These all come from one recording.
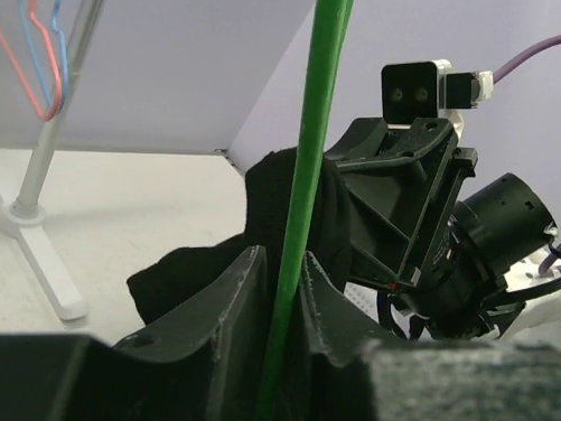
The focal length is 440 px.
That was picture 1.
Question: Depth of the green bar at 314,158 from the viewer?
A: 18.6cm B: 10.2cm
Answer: B

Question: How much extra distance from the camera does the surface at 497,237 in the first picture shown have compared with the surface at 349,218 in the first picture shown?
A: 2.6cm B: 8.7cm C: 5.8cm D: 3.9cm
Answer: B

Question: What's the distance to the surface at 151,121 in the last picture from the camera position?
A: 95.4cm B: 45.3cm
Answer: A

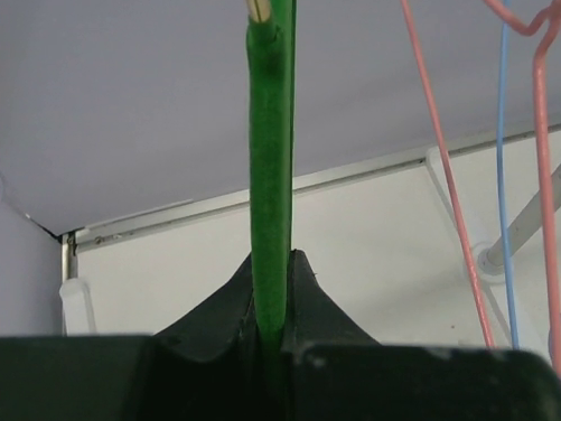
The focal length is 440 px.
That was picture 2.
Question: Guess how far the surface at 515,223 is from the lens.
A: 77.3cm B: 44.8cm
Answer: B

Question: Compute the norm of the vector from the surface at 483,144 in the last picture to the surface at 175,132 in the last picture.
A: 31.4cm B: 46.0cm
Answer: B

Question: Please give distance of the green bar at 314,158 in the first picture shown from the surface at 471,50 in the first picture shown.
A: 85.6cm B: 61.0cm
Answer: A

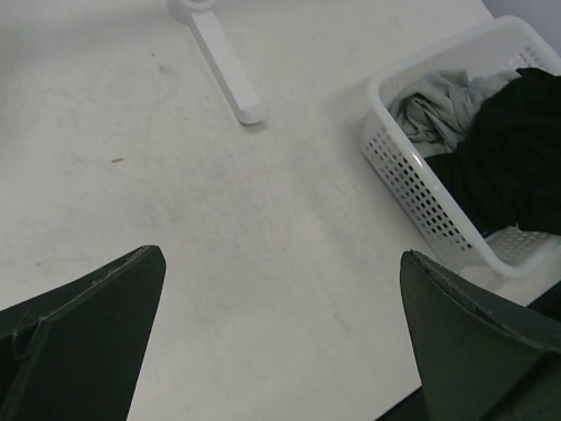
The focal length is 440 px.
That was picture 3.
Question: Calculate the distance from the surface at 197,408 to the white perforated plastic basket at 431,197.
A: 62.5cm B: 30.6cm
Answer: B

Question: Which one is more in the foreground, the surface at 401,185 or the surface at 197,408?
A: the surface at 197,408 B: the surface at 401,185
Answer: A

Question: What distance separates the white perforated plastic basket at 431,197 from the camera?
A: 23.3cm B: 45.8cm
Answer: B

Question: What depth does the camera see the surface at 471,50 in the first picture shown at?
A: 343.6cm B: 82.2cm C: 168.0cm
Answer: B

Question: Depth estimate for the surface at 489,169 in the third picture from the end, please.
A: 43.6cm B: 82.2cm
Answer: B

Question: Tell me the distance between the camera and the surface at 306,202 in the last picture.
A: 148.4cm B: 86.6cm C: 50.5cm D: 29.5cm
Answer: C

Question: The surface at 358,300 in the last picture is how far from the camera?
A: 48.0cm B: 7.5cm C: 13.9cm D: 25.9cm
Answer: A

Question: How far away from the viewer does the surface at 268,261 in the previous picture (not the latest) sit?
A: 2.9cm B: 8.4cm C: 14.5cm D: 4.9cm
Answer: B

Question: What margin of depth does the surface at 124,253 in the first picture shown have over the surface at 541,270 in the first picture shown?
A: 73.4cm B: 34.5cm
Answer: B

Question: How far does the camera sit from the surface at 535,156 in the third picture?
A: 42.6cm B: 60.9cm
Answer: A

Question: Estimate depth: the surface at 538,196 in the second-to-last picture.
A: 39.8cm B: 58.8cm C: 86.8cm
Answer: A

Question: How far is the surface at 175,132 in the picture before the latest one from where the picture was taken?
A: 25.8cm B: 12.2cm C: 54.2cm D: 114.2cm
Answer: C

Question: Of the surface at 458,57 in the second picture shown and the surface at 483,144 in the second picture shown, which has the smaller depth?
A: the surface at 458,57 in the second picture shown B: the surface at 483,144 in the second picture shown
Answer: A

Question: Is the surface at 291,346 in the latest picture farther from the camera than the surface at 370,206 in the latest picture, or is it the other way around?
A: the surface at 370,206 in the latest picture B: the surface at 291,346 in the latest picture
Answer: A

